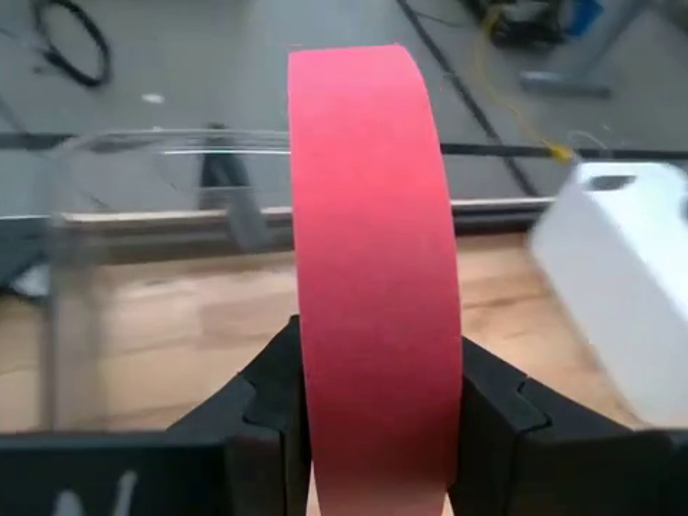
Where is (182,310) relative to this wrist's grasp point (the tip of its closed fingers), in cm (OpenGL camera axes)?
(-10.5, -1.2, -16.9)

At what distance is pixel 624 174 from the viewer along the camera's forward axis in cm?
40.7

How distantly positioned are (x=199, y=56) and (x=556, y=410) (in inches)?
79.85

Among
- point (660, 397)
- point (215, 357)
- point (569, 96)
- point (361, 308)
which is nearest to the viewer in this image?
point (361, 308)

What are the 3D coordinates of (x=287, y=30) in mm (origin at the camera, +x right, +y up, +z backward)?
(-263, 1046, -2131)

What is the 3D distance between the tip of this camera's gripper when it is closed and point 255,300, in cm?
19.8

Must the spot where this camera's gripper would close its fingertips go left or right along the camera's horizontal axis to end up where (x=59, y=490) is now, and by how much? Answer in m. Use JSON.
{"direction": "left", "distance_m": 0.029}

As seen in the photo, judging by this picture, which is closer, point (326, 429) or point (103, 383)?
point (326, 429)

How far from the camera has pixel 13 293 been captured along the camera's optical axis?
9.38 inches

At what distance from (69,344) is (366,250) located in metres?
0.224

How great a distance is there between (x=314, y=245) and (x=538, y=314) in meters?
0.343

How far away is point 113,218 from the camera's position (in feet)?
0.904

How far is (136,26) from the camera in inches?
71.30

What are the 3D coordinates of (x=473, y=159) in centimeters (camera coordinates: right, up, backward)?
(57.0, 43.3, -207.1)

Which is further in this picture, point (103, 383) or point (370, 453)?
point (103, 383)

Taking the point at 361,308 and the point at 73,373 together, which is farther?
the point at 73,373

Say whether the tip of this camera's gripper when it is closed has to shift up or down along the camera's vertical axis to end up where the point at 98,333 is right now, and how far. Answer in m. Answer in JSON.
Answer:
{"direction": "down", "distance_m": 0.022}

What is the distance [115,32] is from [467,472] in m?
2.099

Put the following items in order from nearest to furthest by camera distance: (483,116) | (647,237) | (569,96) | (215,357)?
(215,357) < (647,237) < (483,116) < (569,96)

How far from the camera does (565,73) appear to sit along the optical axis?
2.863m

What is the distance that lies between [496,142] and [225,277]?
2.152 metres

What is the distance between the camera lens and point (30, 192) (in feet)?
4.028

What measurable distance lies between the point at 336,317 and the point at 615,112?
332.5 cm

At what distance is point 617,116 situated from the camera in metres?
2.796

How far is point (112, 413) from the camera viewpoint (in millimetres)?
234

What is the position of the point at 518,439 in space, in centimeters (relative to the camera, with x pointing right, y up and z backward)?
(2.2, -2.3, -6.0)

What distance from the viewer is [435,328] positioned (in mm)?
71
